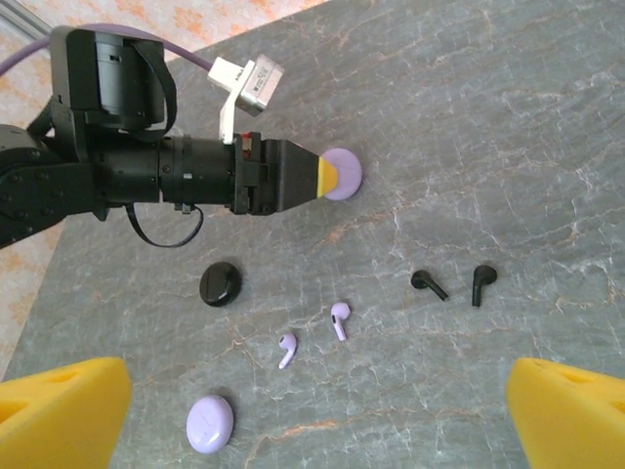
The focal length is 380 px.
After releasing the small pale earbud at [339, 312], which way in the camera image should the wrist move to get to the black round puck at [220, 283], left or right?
Left
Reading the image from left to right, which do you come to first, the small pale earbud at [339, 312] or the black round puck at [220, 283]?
The black round puck
